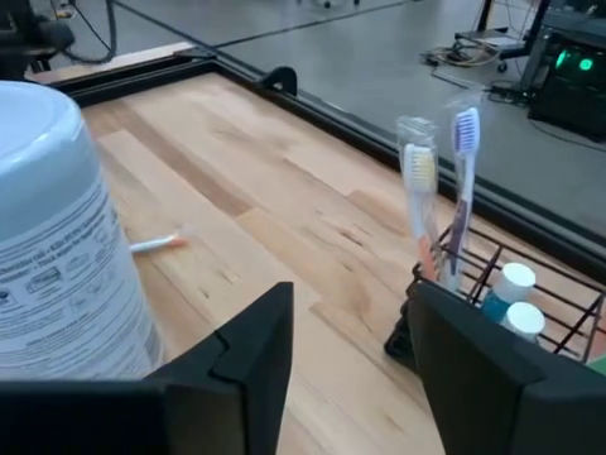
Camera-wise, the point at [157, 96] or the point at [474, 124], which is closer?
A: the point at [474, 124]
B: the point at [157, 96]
A

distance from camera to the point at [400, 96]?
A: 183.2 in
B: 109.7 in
B

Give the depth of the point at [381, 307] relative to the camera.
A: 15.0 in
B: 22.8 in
A

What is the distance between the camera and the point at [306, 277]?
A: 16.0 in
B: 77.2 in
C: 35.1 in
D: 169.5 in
A

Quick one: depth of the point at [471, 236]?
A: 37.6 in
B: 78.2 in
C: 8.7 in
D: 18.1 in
D

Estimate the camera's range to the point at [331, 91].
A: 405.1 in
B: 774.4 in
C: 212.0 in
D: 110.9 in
D

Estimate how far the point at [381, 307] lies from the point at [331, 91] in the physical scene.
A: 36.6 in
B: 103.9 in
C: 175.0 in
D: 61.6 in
B

